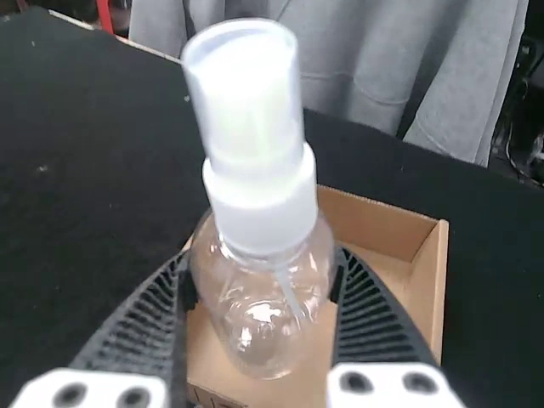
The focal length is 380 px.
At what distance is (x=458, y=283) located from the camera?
0.945 feet

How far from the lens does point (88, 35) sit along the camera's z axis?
1.751ft

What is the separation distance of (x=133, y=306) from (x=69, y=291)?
0.212 m

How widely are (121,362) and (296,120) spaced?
0.064 metres

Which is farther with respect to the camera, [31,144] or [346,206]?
[31,144]

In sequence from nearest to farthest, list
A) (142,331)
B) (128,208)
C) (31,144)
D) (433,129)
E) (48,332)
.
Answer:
(142,331) < (48,332) < (128,208) < (31,144) < (433,129)

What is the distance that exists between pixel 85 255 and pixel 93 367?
0.242 m

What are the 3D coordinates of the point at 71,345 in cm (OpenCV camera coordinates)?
(-12.8, 9.4, 25.4)

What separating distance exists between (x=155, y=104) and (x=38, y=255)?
0.674 ft

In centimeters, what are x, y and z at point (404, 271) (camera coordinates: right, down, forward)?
(10.5, 5.4, 29.8)

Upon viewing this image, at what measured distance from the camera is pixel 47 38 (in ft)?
1.734

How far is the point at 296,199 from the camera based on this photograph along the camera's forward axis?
8.8 cm

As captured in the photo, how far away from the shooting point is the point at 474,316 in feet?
0.888

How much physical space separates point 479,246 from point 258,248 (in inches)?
10.82

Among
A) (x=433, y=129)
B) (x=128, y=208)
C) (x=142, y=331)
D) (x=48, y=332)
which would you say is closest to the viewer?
(x=142, y=331)

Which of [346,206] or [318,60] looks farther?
[318,60]

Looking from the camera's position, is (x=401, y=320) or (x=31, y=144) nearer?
(x=401, y=320)

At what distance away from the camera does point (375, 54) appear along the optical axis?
0.467 meters

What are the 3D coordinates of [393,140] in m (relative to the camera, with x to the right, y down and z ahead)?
(0.129, -0.062, 0.395)

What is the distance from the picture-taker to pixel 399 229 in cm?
29.1

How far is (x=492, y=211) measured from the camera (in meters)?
0.336

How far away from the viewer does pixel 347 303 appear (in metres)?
0.104

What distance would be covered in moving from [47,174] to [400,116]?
425 millimetres
